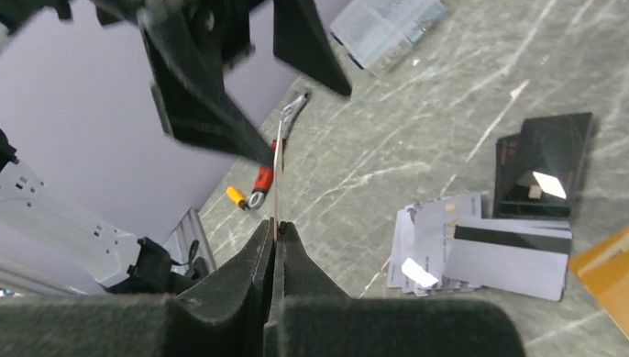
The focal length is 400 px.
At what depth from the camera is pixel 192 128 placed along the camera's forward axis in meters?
0.270

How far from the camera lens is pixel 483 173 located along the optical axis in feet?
1.258

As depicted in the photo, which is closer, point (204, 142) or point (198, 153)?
point (204, 142)

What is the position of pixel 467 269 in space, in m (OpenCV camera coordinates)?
(0.125, 0.075, 0.333)

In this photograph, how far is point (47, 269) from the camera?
77.8 cm

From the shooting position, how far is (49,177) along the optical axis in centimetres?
73.6

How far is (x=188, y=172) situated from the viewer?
84.5 cm

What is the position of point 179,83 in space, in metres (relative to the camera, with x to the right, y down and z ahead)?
(-0.084, -0.059, 0.241)

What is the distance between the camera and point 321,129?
25.40 inches

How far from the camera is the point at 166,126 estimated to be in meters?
0.267

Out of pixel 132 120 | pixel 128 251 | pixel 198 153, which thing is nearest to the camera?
pixel 128 251

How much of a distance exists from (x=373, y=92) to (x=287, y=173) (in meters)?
0.188

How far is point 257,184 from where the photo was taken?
0.683 meters

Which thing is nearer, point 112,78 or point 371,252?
point 371,252

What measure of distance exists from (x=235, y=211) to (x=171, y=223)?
0.238 metres

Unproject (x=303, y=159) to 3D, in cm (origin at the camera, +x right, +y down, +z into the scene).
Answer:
(-1.9, -3.1, 64.1)

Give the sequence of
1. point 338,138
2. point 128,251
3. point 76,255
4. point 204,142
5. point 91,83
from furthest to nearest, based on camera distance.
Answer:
point 91,83
point 338,138
point 128,251
point 76,255
point 204,142

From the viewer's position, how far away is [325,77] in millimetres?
318

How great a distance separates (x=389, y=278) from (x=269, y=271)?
0.319m

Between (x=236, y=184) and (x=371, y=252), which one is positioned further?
(x=236, y=184)

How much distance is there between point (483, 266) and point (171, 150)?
66.5 centimetres

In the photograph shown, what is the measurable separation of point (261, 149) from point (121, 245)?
1.196ft

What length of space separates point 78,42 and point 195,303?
77.1cm
